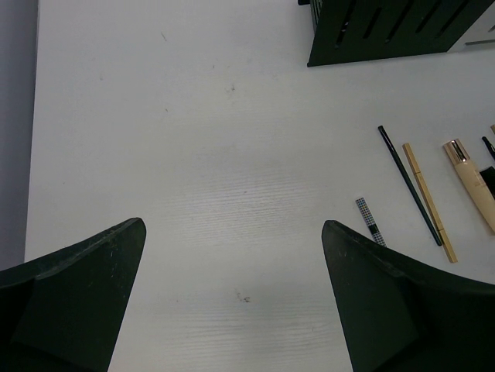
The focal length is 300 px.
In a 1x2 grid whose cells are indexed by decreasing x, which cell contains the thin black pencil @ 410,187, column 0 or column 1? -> Column 0
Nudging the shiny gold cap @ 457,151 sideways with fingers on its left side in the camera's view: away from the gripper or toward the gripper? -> Away from the gripper
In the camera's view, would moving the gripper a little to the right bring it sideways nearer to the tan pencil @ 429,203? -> Yes
